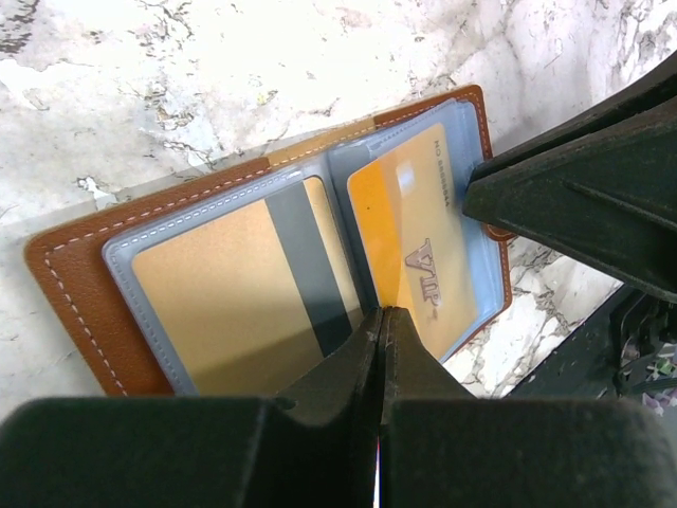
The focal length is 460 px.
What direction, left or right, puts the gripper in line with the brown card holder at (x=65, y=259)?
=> For the brown card holder at (x=65, y=259), it's left.
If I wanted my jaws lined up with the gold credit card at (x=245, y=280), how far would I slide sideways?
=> Just about 3.5 cm left.
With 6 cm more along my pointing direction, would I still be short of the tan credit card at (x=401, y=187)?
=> no
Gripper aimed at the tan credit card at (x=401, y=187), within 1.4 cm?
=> no
